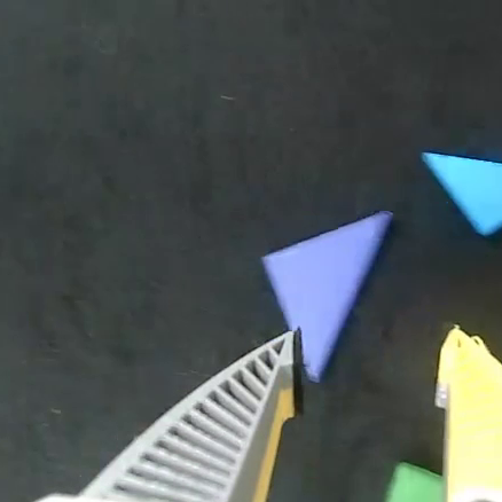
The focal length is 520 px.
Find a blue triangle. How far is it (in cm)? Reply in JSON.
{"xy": [492, 191], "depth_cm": 17.4}
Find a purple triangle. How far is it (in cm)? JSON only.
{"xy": [316, 274], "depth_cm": 18.3}
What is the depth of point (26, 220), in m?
0.205
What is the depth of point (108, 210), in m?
0.200
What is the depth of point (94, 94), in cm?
19.9
